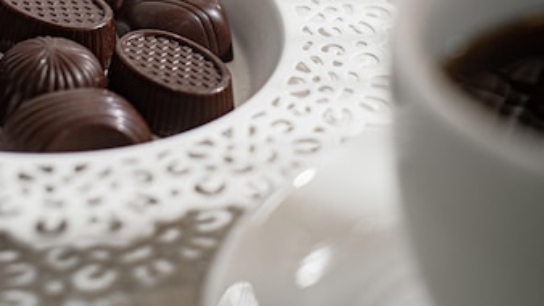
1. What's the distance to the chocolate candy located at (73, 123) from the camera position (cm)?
52.2cm.
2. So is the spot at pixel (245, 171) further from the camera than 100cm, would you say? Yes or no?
No.
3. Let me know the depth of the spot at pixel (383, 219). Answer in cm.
50.9cm.
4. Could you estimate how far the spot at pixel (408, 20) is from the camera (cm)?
46.0cm.
